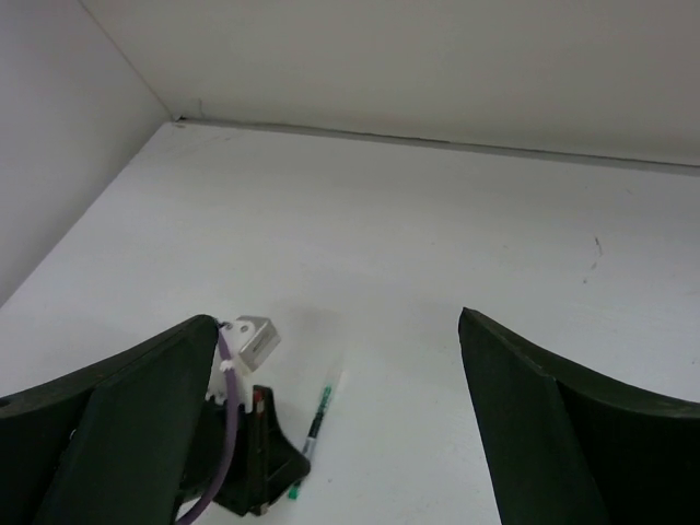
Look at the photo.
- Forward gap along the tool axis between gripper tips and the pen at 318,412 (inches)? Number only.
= 3.7
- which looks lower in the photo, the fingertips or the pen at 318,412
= the pen at 318,412
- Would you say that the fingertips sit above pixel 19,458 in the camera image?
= yes
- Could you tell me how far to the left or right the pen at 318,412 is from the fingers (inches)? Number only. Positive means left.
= 1.2
